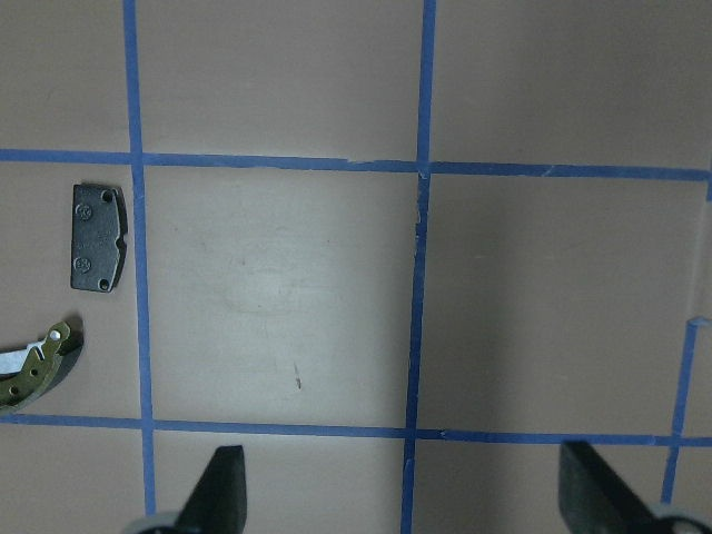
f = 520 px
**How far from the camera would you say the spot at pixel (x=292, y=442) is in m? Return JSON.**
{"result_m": 0.471}

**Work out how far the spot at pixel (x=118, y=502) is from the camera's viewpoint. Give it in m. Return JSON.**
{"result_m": 0.484}

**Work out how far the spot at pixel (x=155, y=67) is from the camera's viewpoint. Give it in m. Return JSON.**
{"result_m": 0.417}

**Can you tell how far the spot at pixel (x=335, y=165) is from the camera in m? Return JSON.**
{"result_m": 0.429}

